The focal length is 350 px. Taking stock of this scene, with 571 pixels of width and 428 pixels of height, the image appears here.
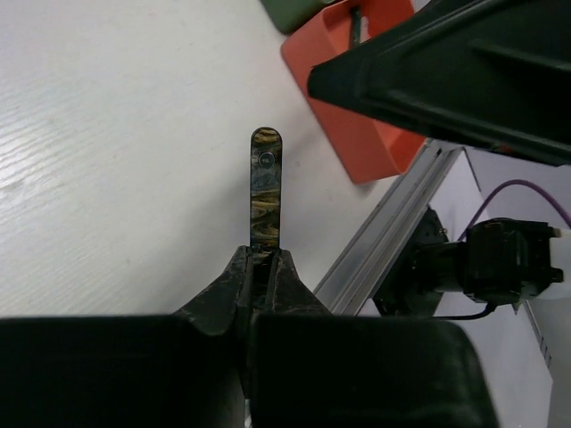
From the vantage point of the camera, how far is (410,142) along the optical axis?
0.438 metres

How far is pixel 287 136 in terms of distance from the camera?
13.84 inches

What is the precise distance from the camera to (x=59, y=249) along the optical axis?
0.685ft

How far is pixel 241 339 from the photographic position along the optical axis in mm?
78

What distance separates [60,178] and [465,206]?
61.2cm

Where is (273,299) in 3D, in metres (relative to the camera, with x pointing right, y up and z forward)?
(-0.001, -0.021, 0.090)

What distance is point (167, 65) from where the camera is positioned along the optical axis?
27.5 centimetres

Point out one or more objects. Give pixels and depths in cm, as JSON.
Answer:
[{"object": "red-orange bin", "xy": [357, 134], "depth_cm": 36.5}, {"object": "dark patterned handle", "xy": [266, 192], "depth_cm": 13.3}]

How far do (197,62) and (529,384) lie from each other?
2.815 feet

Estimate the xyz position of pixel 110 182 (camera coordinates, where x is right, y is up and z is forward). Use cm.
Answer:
(-11.3, 2.4, 23.4)

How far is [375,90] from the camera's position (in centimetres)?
10.2

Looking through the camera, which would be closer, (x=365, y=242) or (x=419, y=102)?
(x=419, y=102)

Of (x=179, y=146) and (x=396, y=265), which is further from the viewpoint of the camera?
(x=396, y=265)

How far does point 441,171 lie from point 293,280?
20.45 inches

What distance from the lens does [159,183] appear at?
0.841ft

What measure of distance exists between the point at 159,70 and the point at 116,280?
0.161 m

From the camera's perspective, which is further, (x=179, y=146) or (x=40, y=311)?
(x=179, y=146)

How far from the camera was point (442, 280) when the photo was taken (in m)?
0.420
